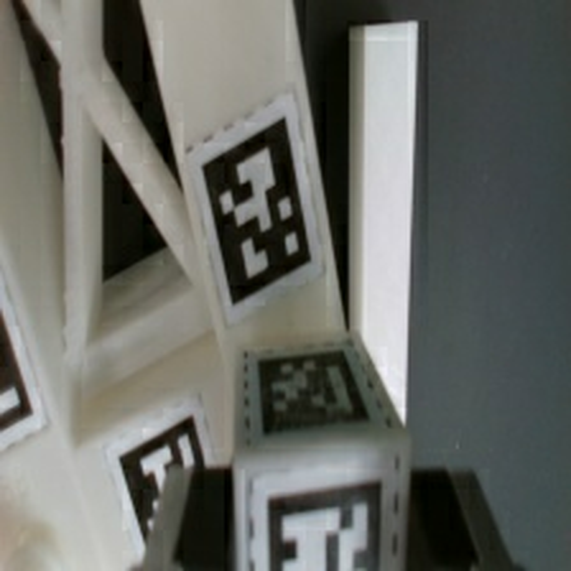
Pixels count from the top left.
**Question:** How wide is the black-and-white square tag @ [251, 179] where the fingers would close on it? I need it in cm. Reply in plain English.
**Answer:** Measured across, the black-and-white square tag @ [251, 179] comes to 2.5 cm.

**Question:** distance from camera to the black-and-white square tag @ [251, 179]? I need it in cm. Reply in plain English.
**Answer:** The z-distance from the camera to the black-and-white square tag @ [251, 179] is 9.3 cm.

